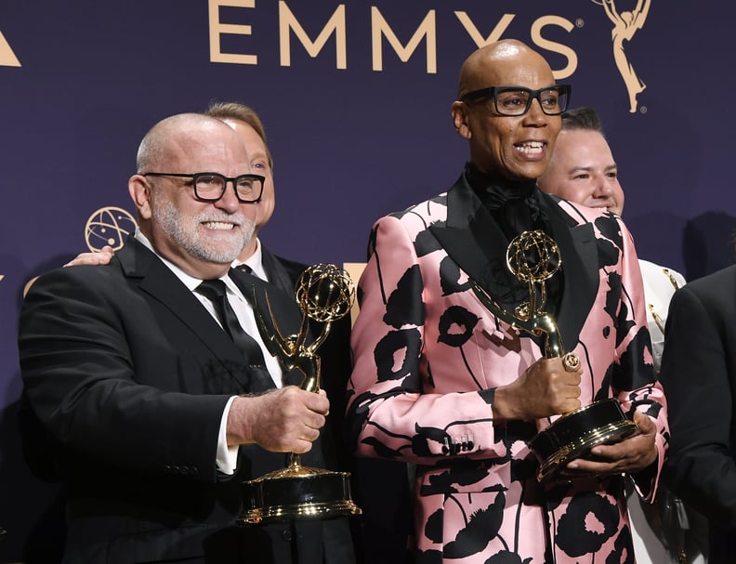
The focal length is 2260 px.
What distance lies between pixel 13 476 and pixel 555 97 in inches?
84.6

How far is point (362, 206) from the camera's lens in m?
6.90

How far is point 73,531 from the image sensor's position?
4332mm

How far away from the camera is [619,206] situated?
6.67 m

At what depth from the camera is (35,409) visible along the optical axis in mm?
4258

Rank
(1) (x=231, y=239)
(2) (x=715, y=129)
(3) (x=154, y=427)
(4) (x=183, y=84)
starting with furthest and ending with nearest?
(2) (x=715, y=129)
(4) (x=183, y=84)
(1) (x=231, y=239)
(3) (x=154, y=427)

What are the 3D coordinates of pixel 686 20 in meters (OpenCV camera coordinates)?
(1.09, -0.90, 7.77)

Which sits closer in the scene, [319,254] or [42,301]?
[42,301]

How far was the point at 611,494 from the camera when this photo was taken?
4441mm

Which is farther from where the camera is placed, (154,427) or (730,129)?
(730,129)

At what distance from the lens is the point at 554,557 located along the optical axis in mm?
4227

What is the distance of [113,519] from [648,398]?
1.07 m

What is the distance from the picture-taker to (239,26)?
264 inches

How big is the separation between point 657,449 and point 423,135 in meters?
2.92

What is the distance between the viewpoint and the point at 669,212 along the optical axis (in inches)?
298

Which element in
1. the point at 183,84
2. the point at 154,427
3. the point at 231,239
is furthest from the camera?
the point at 183,84

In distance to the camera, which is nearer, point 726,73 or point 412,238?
point 412,238

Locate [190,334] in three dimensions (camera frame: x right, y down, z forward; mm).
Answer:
(-358, 105, 4547)

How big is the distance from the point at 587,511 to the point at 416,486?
13.7 inches

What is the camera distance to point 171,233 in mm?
4758

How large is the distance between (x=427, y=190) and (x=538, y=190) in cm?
222

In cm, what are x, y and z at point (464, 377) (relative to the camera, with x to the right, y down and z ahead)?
(19, 18, 436)

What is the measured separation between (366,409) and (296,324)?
0.86 meters
